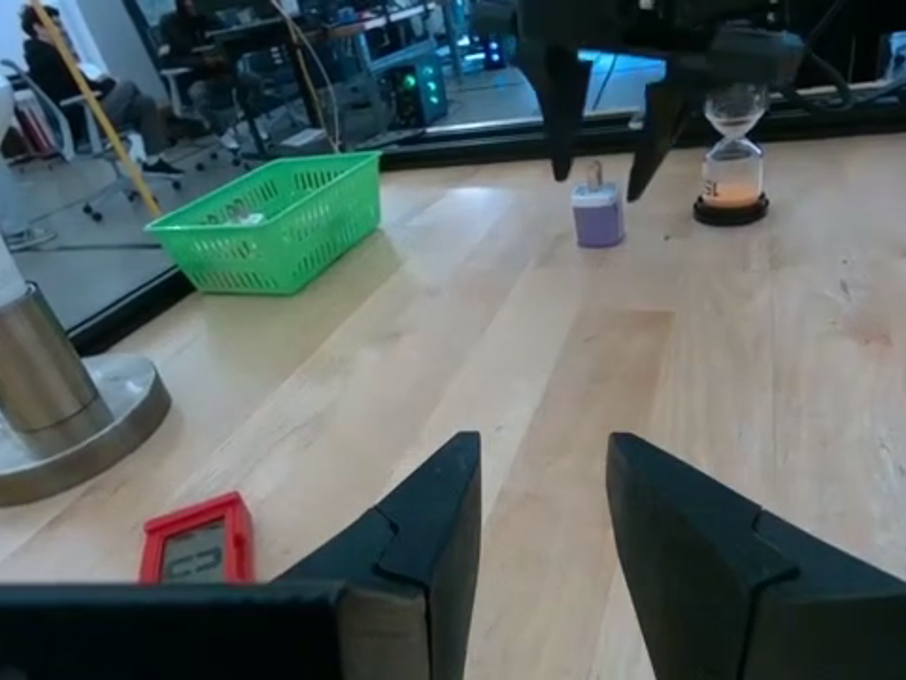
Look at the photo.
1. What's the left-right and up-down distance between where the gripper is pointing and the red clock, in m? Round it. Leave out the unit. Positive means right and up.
(-0.11, -0.08)
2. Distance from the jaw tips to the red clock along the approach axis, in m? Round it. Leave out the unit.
0.08
